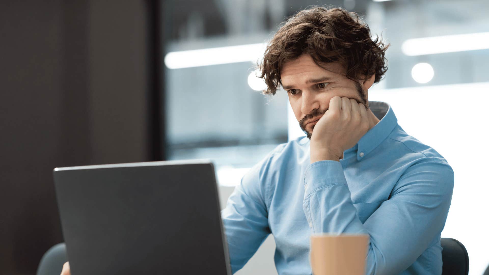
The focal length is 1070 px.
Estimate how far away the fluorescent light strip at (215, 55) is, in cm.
383.2
